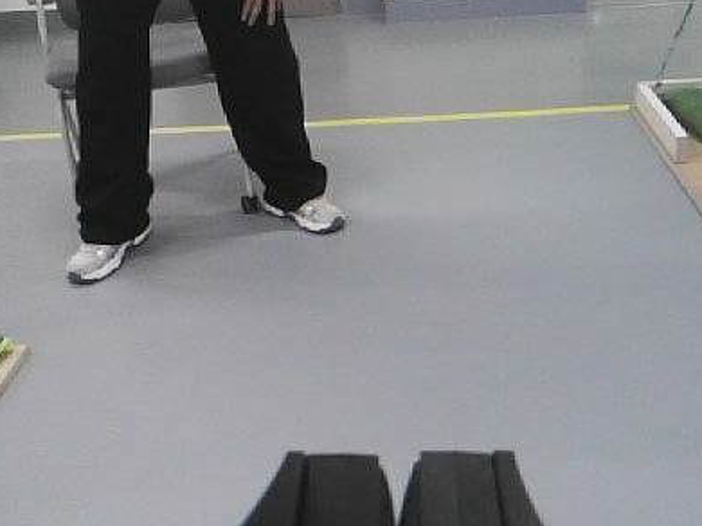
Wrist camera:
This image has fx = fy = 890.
**What's the range from the camera to pixel <123, 29>?**
1.98 m

**Pixel <161, 453> vs pixel <411, 83>, which is nearer the lens?**
Pixel <161, 453>

**From the camera's point of view, is pixel <627, 65> more than 5 m away?**
No

